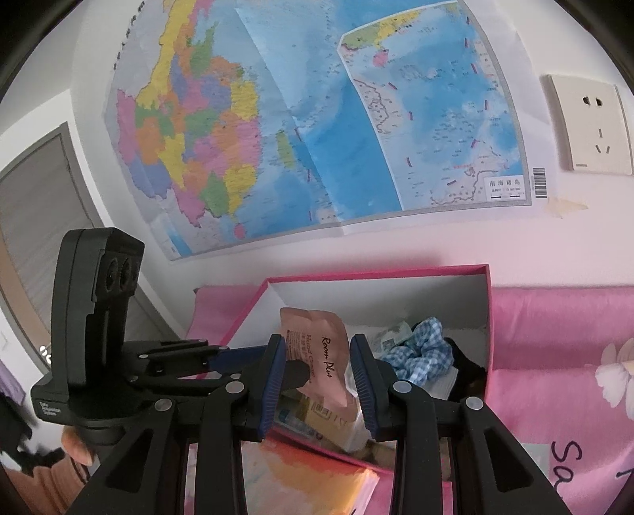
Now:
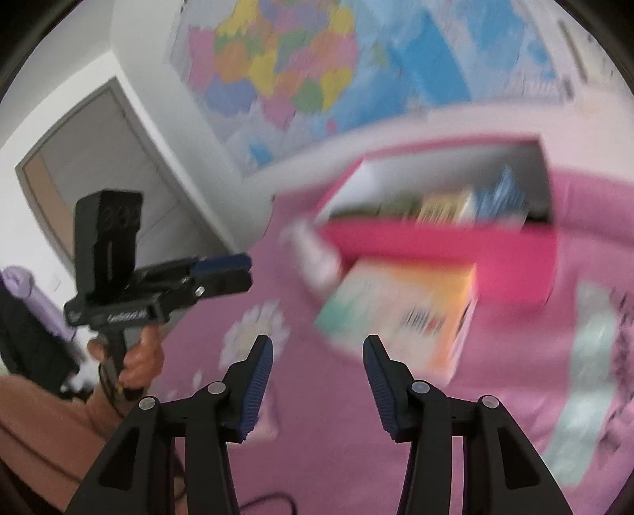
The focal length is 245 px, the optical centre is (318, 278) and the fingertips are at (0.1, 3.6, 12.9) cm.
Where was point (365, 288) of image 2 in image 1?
[257, 470]
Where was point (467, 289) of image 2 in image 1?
[353, 499]
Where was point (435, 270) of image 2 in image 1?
[324, 468]
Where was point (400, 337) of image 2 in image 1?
out of view
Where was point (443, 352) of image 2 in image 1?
out of view
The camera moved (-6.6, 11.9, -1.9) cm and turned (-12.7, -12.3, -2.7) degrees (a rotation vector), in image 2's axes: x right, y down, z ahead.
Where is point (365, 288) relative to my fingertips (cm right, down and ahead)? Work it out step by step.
In image 1: (257, 470)
Lens distortion: too large to triangulate
Depth by eye ≈ 21.3 cm
Right of the camera = (x − centre x) × depth ÷ focal length = (365 − 318) × 21.3 ÷ 245 = 4.1 cm
Down from the camera = (y − centre y) × depth ÷ focal length = (288 − 278) × 21.3 ÷ 245 = 0.9 cm
From the fingertips = (right, down, depth) − fingertips = (4.1, 0.9, 21.3) − (0.1, 3.6, 12.9) = (4.0, -2.7, 8.4) cm
If I closed now, would that point be between the fingertips? no
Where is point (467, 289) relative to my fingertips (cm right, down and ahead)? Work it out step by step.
In image 1: (353, 499)
Lens distortion: too large to triangulate
Depth by eye ≈ 16.2 cm
Right of the camera ≈ 11.4 cm
Down from the camera ≈ 0.8 cm
From the fingertips = (right, down, depth) − fingertips = (11.4, 0.8, 16.2) − (0.1, 3.6, 12.9) = (11.3, -2.8, 3.3) cm
If I closed now, would that point be between the fingertips? no
